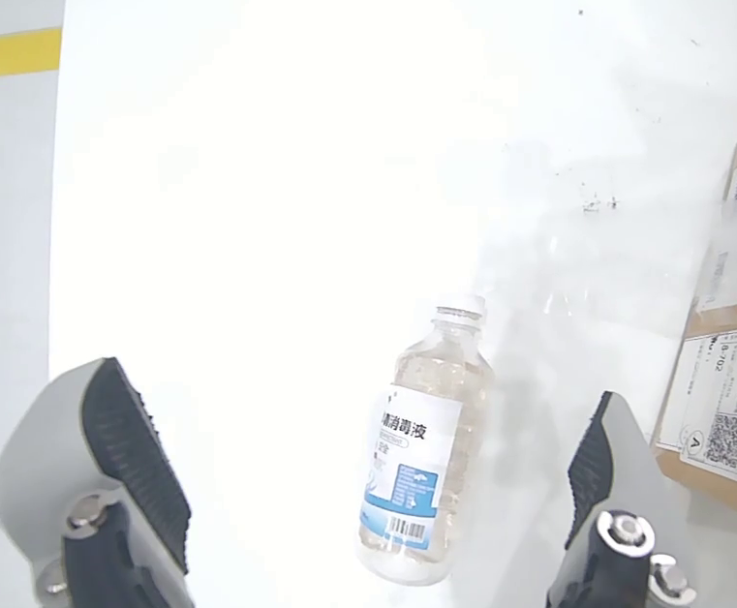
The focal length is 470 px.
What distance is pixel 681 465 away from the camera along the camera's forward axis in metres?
0.271

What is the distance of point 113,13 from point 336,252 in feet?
0.884

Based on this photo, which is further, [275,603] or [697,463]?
[275,603]

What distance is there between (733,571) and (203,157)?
494mm

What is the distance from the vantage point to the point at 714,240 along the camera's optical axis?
301 millimetres

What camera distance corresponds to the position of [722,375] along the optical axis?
0.261 meters

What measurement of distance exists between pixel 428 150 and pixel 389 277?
0.096 meters

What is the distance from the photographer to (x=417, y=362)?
0.277 meters

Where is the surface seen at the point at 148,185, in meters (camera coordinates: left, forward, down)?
(0.170, 0.371, -0.092)

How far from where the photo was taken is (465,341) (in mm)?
293

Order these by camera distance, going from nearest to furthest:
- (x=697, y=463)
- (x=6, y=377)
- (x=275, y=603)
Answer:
1. (x=697, y=463)
2. (x=275, y=603)
3. (x=6, y=377)

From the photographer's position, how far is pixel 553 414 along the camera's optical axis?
320 mm

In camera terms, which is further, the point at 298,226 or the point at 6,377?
the point at 6,377

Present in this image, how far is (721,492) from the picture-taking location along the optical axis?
23.1cm

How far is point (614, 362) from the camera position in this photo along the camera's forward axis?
0.320 m

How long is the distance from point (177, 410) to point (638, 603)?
0.339m

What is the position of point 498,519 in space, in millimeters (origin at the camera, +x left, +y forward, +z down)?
(-94, 313, 154)

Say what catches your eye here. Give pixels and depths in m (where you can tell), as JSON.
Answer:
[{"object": "white worktop", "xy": [346, 101], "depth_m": 0.365}, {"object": "clear labelled bottle", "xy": [423, 458]}]
